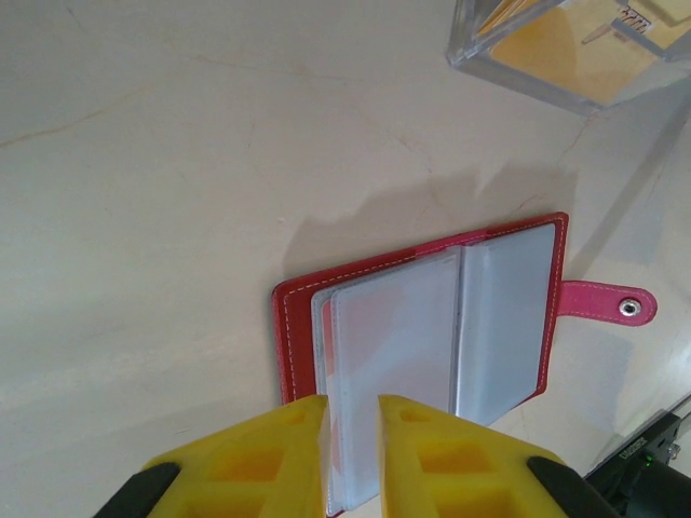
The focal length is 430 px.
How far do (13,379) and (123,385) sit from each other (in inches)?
0.96

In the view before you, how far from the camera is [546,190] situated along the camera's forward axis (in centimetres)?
20.3

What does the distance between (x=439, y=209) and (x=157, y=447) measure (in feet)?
0.412

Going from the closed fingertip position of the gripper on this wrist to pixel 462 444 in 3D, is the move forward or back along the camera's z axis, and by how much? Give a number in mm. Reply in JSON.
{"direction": "back", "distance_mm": 23}

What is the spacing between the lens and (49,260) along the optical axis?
97 mm

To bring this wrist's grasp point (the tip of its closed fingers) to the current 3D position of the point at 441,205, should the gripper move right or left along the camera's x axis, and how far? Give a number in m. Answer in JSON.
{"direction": "right", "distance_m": 0.035}

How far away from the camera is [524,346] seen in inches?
8.23

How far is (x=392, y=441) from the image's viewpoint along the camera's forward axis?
0.231ft

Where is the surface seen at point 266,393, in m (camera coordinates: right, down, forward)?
(-0.027, 0.045, 0.141)

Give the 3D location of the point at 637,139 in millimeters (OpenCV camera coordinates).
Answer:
(168, -68, 242)

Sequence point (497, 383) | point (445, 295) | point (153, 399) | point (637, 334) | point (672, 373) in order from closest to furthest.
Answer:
point (153, 399) < point (445, 295) < point (497, 383) < point (637, 334) < point (672, 373)

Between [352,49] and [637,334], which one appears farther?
[637,334]

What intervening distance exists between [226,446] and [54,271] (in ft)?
0.205

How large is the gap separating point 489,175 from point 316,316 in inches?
3.80

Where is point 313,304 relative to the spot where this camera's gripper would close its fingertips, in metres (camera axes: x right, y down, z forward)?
(-0.012, -0.020, 0.041)

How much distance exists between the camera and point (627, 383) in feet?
1.102

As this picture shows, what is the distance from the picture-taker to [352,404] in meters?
0.152

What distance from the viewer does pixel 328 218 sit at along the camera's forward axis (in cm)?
13.7

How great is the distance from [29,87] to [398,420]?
0.100 meters

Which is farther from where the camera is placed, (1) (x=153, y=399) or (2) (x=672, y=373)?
(2) (x=672, y=373)

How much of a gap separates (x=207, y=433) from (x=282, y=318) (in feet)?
0.142

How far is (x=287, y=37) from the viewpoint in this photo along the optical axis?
0.377 ft

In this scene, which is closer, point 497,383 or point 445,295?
point 445,295

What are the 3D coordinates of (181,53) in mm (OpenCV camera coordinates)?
(-40, -50, 102)

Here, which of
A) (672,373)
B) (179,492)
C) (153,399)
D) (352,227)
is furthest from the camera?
(672,373)

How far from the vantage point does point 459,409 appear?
0.194 metres

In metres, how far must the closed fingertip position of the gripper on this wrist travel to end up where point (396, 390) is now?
0.073
